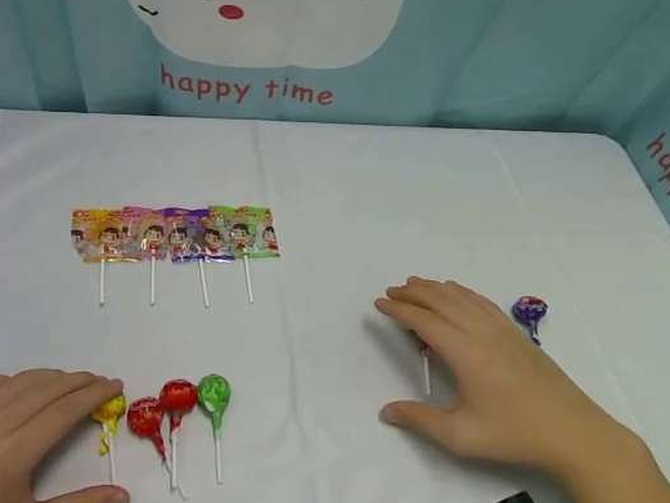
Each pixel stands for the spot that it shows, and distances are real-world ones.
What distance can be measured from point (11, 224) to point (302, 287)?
26.9cm

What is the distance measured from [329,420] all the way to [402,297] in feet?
0.40

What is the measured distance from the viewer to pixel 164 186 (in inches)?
22.26

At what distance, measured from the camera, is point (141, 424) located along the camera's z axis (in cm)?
42.5

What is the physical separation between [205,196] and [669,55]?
0.51 meters

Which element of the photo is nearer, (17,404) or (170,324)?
(17,404)

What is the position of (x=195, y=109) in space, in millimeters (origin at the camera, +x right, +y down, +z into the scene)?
(-150, -171, 622)

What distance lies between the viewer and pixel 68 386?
394 millimetres

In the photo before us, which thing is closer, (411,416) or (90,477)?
(90,477)

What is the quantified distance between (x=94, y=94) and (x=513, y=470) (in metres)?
0.53

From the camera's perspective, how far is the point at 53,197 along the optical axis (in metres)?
0.53

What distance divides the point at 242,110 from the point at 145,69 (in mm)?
112

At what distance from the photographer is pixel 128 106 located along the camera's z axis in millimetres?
613

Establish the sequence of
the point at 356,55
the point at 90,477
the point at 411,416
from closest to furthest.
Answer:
the point at 90,477, the point at 411,416, the point at 356,55

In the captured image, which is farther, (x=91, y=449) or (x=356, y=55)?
(x=356, y=55)

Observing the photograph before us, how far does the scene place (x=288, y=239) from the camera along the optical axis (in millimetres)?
564

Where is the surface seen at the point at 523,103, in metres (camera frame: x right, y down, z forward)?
(0.218, -0.192, 0.718)

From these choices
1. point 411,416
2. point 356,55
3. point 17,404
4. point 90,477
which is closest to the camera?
point 17,404

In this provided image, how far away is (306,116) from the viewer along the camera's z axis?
0.65 meters

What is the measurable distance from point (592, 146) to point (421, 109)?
209 mm

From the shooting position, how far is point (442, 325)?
18.45 inches

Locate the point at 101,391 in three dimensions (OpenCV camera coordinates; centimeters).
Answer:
(-16.2, 10.9, 41.0)

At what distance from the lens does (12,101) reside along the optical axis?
577 millimetres
